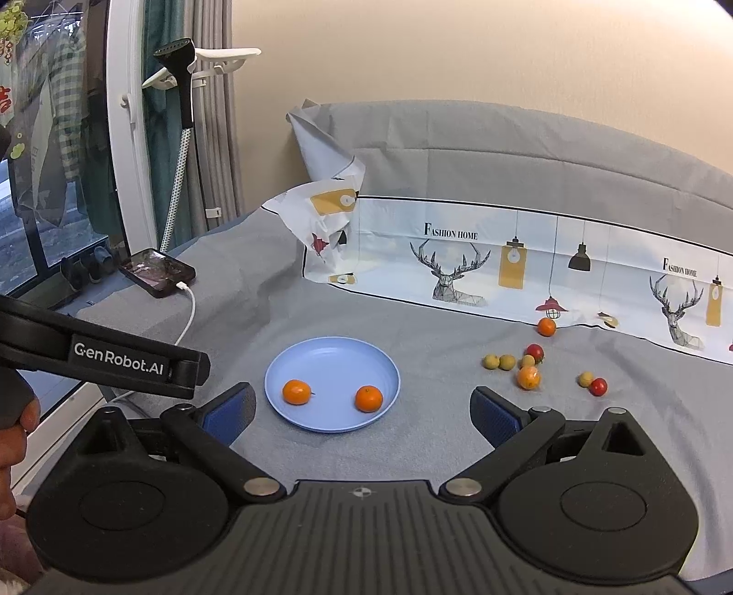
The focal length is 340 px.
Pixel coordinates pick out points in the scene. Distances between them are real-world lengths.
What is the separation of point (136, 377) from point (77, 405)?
3.801 ft

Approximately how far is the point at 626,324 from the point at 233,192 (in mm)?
1229

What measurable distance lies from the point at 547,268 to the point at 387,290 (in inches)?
14.49

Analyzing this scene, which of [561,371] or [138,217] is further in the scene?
[138,217]

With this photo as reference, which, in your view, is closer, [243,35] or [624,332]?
[624,332]

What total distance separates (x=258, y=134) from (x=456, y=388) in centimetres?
100.2

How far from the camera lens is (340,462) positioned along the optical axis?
1.239 ft

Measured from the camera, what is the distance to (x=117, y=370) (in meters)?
0.11

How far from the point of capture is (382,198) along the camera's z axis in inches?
30.35

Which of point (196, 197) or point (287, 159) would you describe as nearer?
point (196, 197)

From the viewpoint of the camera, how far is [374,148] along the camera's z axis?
0.74 meters

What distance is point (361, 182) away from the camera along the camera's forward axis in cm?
74.4

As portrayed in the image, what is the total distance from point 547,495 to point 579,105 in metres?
0.93

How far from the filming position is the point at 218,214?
2.965 feet

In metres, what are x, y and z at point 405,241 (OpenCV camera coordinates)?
(0.097, -0.154, 0.793)

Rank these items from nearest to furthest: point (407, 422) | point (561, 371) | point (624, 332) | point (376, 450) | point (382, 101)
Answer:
point (376, 450)
point (407, 422)
point (561, 371)
point (624, 332)
point (382, 101)

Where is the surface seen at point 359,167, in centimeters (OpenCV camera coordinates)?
(-1.0, -32.0, 74.0)

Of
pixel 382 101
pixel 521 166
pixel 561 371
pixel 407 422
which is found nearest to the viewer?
pixel 407 422

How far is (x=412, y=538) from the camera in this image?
0.04 m

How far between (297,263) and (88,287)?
2017 mm

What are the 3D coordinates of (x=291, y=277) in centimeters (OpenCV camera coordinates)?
(-14.5, -5.9, 67.3)

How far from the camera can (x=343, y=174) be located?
0.74 m

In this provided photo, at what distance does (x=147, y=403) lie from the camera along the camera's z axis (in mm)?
352
